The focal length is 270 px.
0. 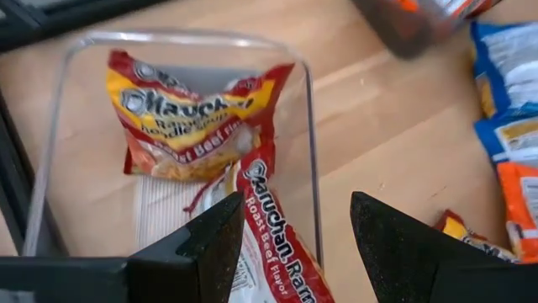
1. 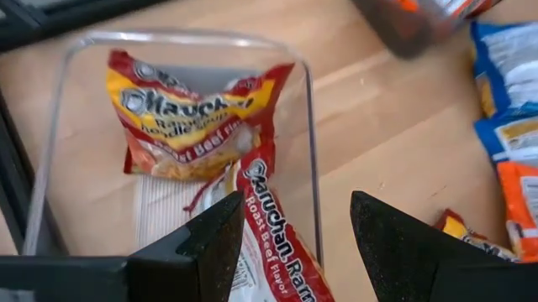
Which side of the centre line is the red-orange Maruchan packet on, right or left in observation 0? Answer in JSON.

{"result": "right"}

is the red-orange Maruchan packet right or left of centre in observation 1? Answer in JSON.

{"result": "right"}

